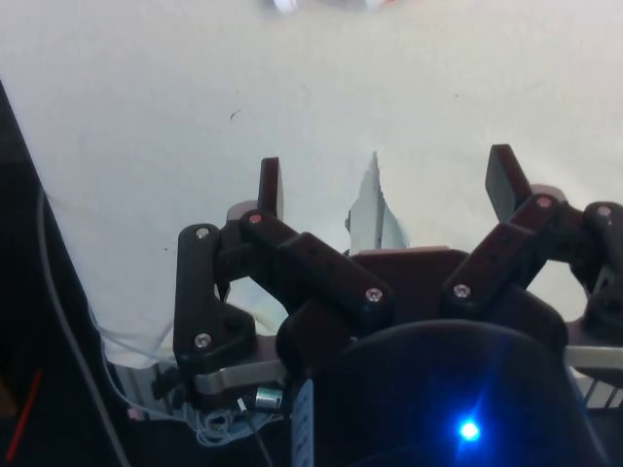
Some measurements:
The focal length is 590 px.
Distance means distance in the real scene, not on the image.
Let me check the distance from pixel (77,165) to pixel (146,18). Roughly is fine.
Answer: 192 mm
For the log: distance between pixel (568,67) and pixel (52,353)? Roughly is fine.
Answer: 982 mm
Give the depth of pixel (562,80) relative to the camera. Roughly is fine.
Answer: 594 mm
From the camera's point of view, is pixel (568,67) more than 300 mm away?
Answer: yep
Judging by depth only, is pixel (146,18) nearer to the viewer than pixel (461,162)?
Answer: yep
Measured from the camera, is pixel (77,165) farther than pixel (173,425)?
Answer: nope
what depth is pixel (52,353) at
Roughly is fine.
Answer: 1114 mm
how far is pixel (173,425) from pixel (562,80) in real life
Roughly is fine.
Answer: 783 mm
